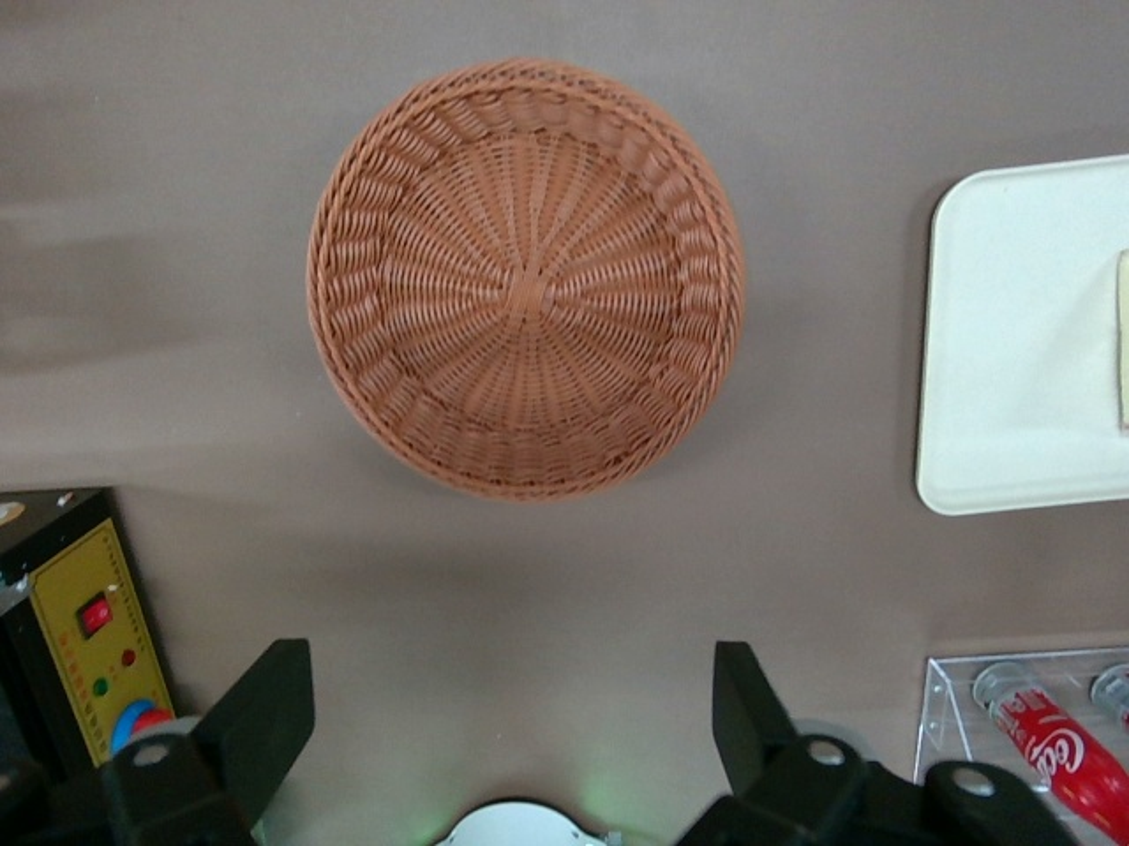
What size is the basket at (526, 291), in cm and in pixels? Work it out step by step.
True size ~ 28.6 cm
Edges: (330, 182), (722, 378)
Size in pixels = sqrt((722 - 330)**2 + (378 - 182)**2) = 438 px
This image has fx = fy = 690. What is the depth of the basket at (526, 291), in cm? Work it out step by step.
Depth = focal length * true size / size in pixels = 690 * 28.6 / 438 = 45.1 cm
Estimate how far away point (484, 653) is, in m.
0.62
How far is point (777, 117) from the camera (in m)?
0.47
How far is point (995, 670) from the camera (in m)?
0.61
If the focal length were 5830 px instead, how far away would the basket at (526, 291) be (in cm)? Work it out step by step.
Depth = focal length * true size / size in pixels = 5830 * 28.6 / 438 = 380.7 cm
